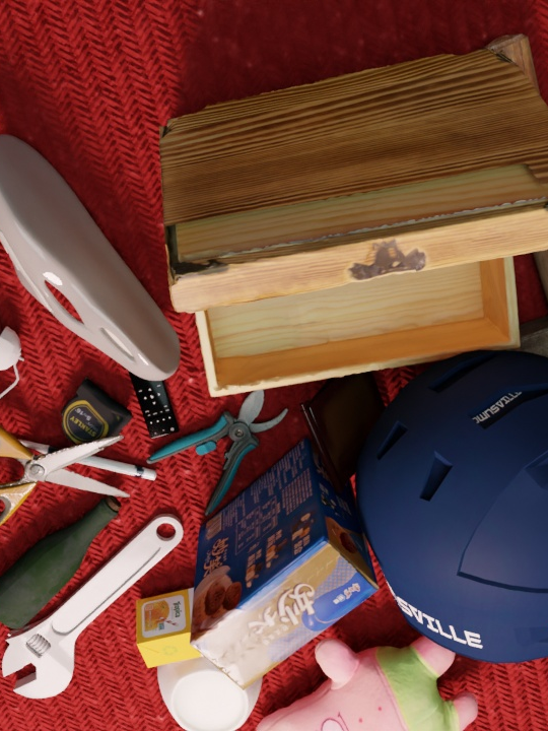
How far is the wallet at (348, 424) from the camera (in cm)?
87.0
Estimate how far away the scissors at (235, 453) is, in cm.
93.7
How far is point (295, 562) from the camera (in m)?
0.826
